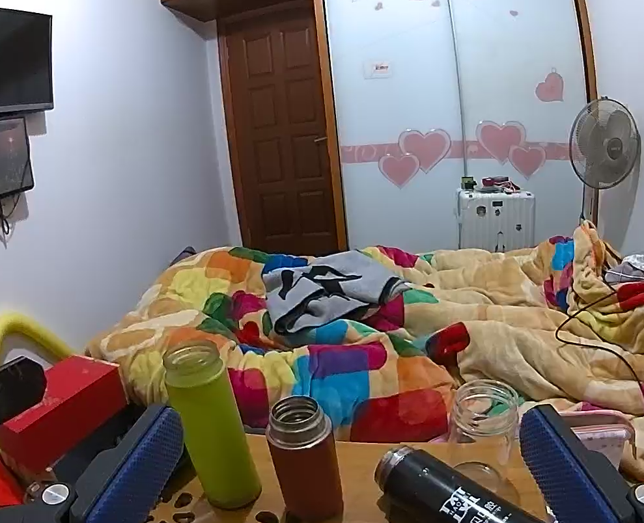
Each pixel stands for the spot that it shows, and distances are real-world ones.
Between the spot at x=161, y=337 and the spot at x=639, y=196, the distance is 201 centimeters.
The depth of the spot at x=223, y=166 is 301 centimeters.
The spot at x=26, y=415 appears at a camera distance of 51 centimeters.
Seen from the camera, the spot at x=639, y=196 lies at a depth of 145 centimeters.
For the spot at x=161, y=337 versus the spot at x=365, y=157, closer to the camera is the spot at x=161, y=337.
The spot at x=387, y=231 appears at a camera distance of 232 centimeters.
